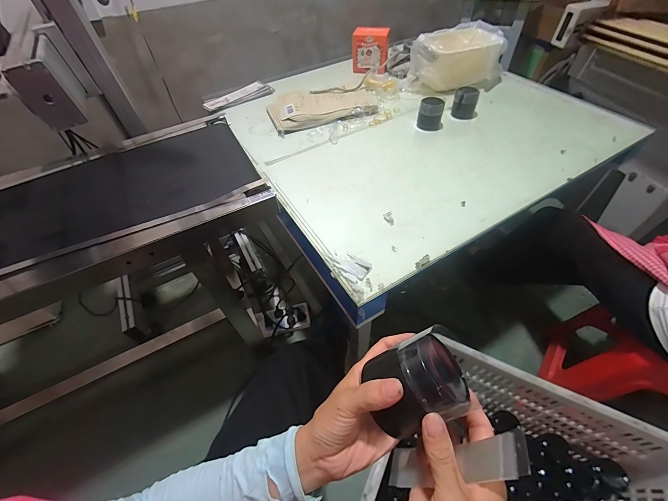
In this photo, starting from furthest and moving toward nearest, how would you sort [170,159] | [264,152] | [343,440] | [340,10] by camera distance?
[340,10] → [264,152] → [170,159] → [343,440]

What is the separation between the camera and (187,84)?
49.86 inches

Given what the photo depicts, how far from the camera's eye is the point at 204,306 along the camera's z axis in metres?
1.171

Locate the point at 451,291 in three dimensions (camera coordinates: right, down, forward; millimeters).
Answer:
(454, 157, 1147)

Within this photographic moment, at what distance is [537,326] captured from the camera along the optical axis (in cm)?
103.2

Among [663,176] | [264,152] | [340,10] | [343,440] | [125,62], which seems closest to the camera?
[343,440]

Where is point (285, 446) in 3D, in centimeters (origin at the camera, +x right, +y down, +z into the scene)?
(-4.3, 17.4, 26.5)

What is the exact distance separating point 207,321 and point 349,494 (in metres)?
0.677

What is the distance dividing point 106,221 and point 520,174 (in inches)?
35.31

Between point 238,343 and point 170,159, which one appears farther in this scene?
point 238,343

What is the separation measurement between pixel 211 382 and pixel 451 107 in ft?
3.952

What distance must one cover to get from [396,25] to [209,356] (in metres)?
1.833

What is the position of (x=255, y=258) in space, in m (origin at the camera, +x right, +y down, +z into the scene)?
(-0.303, 0.033, 1.145)

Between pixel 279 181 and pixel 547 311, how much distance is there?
98.7 cm

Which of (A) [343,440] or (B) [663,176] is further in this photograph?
(B) [663,176]

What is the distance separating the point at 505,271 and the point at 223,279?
1.059 m

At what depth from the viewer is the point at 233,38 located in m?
1.229

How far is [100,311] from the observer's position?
1142mm

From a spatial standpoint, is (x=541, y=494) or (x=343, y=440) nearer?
(x=343, y=440)

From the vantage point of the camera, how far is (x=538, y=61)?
5.193 feet

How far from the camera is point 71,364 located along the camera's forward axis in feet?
3.395

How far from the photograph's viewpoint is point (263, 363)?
108.3 cm

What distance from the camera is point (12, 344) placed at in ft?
3.513
